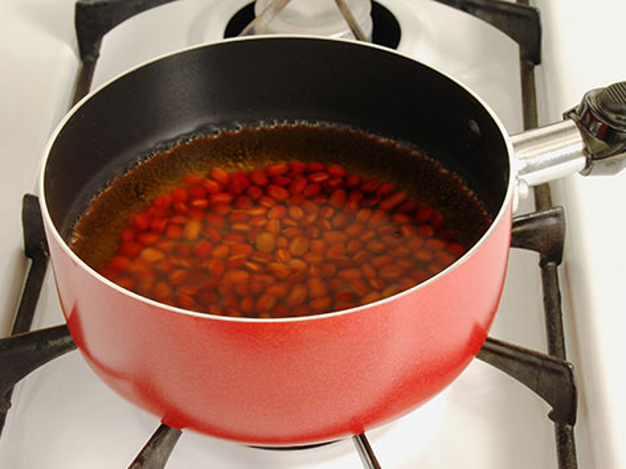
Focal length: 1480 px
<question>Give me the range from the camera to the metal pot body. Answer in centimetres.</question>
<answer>around 53.4 centimeters</answer>
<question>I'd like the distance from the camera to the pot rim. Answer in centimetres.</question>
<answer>around 52.6 centimeters</answer>
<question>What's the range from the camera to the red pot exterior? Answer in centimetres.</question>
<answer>around 53.4 centimeters</answer>
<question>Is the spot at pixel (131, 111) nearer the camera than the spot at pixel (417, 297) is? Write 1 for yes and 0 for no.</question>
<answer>0</answer>
